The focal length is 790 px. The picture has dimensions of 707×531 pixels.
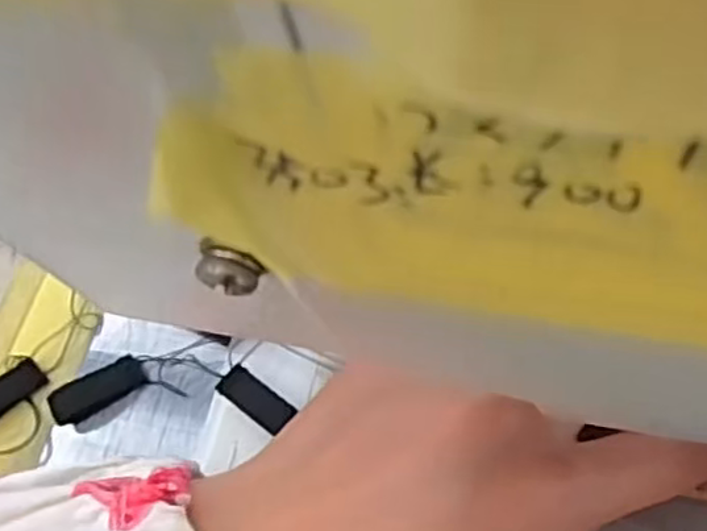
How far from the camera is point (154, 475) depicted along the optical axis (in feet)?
0.620

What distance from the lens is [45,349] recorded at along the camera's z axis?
0.882ft

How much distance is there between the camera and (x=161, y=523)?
0.582 feet

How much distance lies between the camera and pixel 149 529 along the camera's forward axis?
0.177m

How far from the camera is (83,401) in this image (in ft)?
0.849

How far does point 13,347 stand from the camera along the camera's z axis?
27.2cm

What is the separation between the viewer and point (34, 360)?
0.267m

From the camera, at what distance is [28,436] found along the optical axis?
25.9 cm
